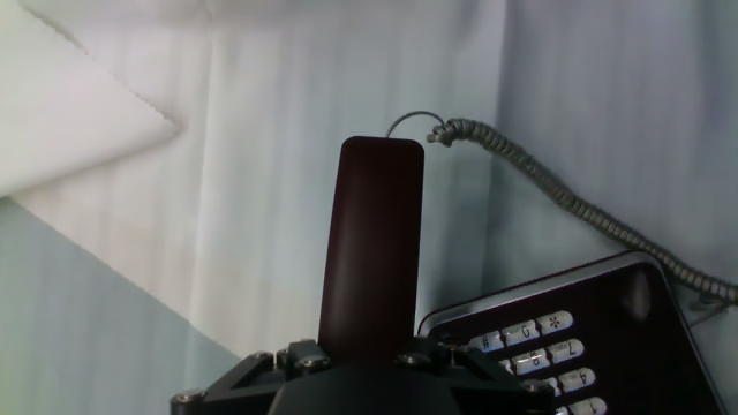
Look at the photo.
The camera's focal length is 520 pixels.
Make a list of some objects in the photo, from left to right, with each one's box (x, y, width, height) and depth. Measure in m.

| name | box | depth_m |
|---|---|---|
| white cloth | [0, 1, 175, 196] | 0.376 |
| gray coiled phone cord | [386, 112, 352, 214] | 0.342 |

